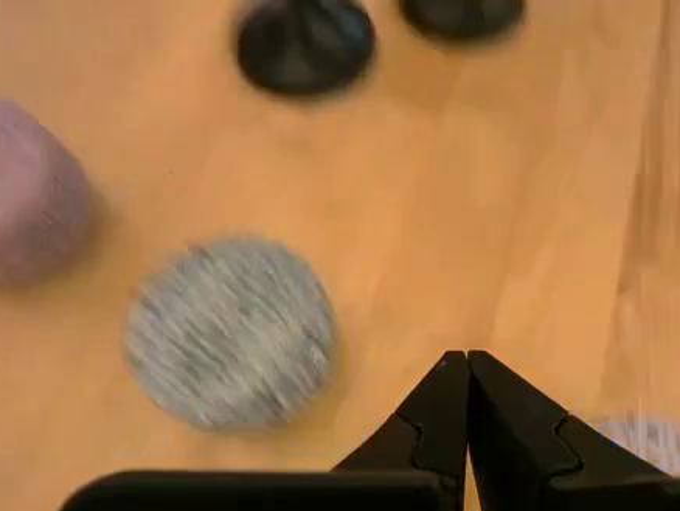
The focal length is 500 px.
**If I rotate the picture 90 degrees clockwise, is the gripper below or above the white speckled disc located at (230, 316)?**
Below.

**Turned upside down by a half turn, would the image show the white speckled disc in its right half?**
Yes.

